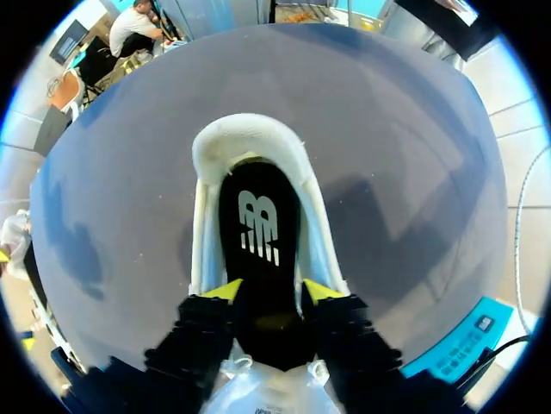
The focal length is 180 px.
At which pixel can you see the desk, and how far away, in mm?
[405,165], 178 mm

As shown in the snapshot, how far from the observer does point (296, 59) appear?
0.577 feet

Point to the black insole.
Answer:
[259, 226]

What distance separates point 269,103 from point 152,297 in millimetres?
274

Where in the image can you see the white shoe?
(248,139)

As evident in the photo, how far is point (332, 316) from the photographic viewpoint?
73mm

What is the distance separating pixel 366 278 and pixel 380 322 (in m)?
0.082

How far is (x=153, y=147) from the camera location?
175 mm

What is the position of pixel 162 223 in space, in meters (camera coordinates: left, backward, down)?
(0.125, -0.176, 0.014)

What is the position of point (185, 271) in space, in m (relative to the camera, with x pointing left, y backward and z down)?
(0.098, -0.176, 0.066)

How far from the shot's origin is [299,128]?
6.96 inches

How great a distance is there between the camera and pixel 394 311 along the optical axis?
0.588ft

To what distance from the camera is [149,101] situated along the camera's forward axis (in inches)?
6.85

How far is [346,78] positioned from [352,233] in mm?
196

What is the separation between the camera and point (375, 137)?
178 mm

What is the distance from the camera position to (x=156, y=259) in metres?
0.176

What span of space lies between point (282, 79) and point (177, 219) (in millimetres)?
200
